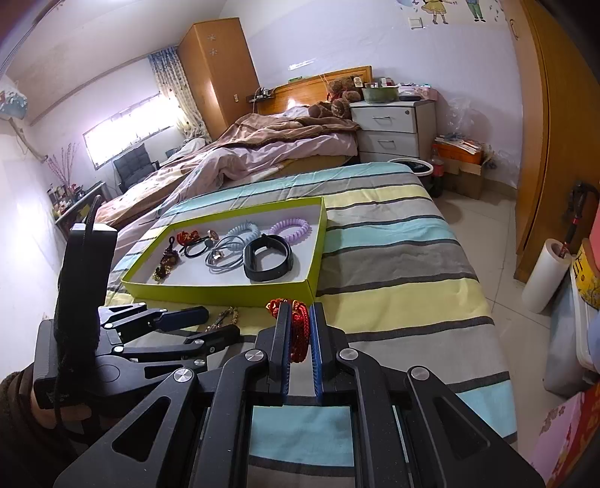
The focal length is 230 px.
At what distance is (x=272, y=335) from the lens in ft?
0.309

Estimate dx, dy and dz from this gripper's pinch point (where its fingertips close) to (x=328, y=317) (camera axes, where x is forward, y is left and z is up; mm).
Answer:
(59, -25, -18)

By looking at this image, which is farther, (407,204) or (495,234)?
(495,234)

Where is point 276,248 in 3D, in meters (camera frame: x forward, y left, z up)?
(0.274, 0.025, 0.004)

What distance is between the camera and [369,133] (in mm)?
1137

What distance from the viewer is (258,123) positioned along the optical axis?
182.8 centimetres

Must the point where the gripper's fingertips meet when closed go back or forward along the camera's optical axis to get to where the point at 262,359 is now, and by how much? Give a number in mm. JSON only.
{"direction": "back", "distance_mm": 53}

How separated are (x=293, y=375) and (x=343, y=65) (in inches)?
80.17

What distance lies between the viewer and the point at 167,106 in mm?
2198

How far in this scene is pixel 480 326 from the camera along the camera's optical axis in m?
0.134

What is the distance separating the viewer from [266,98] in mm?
2001

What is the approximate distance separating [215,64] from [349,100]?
1715 millimetres

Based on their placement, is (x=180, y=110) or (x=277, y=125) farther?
(x=180, y=110)

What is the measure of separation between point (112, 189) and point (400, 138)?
9.522 feet

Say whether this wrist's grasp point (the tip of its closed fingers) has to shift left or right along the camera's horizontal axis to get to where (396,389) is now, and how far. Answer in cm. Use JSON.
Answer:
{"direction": "right", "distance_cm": 3.2}

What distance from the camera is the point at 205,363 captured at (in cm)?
12.6

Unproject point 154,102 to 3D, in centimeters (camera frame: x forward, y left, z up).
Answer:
(206.6, 184.1, 192.1)

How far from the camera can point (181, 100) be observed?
217.5cm

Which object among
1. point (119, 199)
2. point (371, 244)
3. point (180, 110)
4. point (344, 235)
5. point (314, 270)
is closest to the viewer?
point (314, 270)

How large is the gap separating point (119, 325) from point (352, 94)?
1.517 metres

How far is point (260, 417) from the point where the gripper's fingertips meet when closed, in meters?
0.084

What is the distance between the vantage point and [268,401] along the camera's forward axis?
0.214ft

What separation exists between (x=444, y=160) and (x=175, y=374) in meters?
1.464

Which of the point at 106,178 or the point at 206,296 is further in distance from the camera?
the point at 106,178

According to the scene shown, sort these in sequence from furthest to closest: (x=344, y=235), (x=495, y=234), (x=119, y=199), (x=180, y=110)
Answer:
(x=180, y=110) > (x=119, y=199) > (x=495, y=234) > (x=344, y=235)

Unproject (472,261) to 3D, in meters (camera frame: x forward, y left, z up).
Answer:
(0.771, -0.734, -0.041)

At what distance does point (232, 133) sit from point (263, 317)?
2.283m
